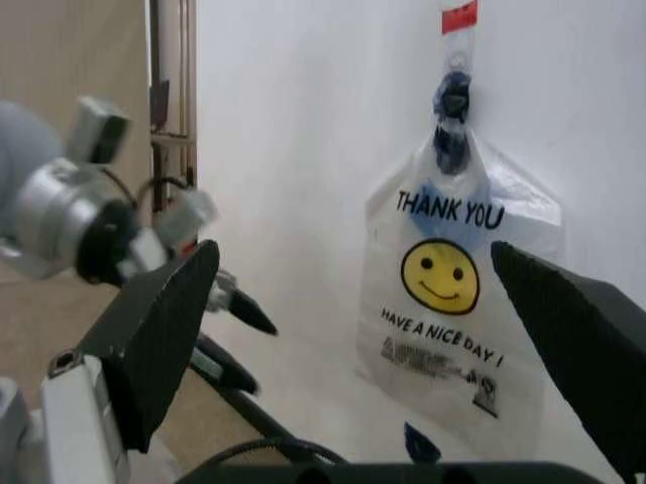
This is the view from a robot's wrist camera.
**depth of the spot at pixel (383,72)
(in cm) Just the number.**
55.5

**depth of the spot at pixel (466,68)
(in cm) Just the number.**
46.2

**depth of the spot at pixel (377,426)
(in cm) Just the number.**
60.8

**depth of the spot at pixel (296,209)
(in cm) Just the number.**
71.8

**depth of the spot at pixel (285,279)
(in cm) Just the number.**
75.8

**depth of the spot at pixel (89,239)
(in cm) Just the number.**
29.1

**Would the spot at pixel (439,284) be more than 30 centimeters from the camera in this shot?**
yep

**How far from the spot at pixel (466,68) is the spot at pixel (439,284), in cm? Just the number.**
24.0

